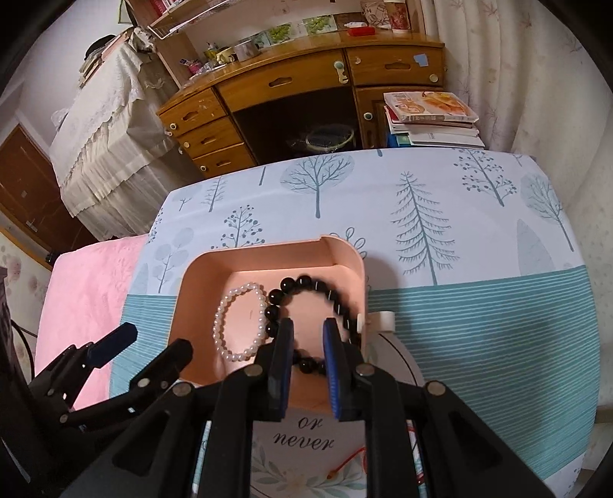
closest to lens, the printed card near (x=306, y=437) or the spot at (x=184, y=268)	The printed card near (x=306, y=437).
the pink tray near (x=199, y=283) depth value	230 millimetres.
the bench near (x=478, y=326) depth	160 millimetres.
